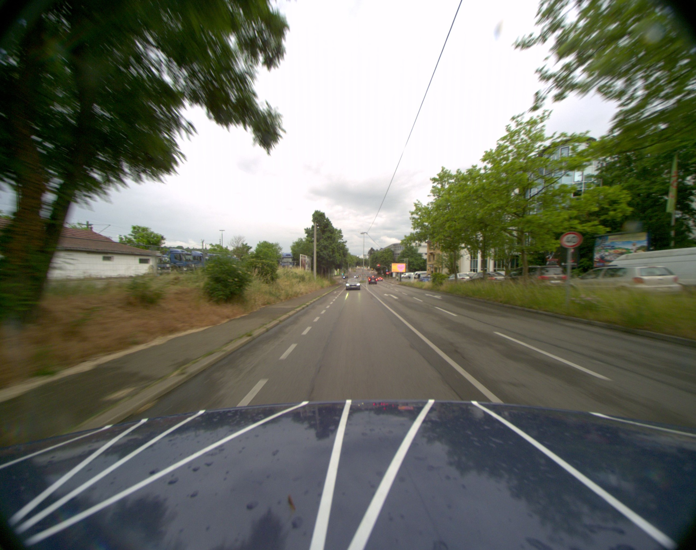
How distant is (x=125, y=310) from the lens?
6.41 metres

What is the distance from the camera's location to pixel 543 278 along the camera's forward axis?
454 inches

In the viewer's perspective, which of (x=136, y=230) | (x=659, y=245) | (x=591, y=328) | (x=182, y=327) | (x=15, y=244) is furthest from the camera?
(x=136, y=230)

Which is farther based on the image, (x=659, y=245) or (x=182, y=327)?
(x=659, y=245)

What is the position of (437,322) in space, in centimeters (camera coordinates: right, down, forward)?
(323, 163, 892)

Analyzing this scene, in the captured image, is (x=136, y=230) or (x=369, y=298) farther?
(x=136, y=230)

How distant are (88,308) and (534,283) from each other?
16.6 metres

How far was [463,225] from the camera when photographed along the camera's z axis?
14.7m

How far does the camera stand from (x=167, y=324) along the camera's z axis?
21.8ft

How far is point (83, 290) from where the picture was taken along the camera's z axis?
6713mm

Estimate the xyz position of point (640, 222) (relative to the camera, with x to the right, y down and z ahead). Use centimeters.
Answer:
(2145, -404, 1804)

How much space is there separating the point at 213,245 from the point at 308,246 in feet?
81.4

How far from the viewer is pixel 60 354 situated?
162 inches

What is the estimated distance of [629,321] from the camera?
6652 mm

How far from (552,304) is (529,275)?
334 centimetres

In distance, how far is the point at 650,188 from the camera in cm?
1908

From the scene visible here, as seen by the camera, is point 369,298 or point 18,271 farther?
point 369,298

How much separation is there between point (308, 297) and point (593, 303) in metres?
15.7

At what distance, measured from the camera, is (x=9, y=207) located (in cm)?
390

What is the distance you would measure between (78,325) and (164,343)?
1512 millimetres

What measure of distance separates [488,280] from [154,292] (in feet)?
59.4

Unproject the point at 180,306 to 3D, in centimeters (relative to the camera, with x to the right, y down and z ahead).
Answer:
(-561, 94, 813)

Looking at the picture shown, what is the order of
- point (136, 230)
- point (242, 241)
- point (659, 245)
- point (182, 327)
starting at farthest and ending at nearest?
1. point (242, 241)
2. point (136, 230)
3. point (659, 245)
4. point (182, 327)
